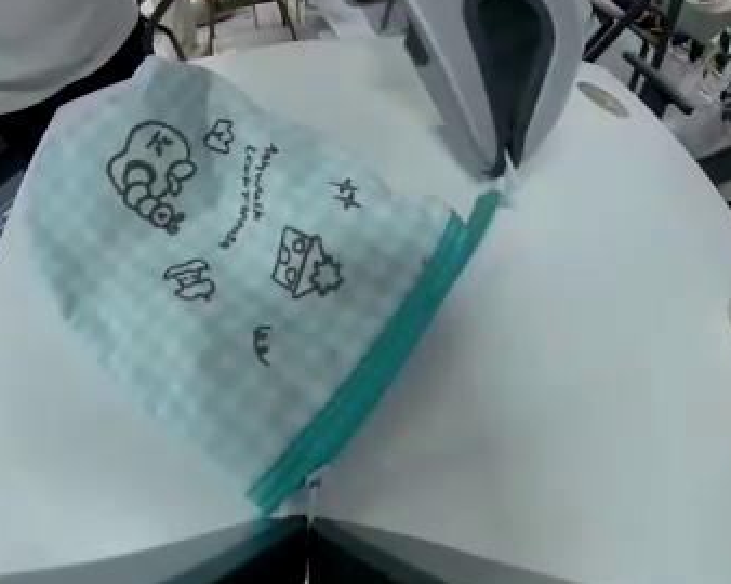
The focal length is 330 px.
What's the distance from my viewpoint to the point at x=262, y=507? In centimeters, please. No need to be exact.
8
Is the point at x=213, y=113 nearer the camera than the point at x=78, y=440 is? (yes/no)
no
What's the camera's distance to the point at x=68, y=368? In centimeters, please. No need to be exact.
10
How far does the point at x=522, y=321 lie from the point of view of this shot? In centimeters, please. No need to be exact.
13
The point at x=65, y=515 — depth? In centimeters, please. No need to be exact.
7
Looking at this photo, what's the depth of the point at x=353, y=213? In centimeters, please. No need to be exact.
13
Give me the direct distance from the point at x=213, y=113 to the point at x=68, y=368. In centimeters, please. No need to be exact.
13
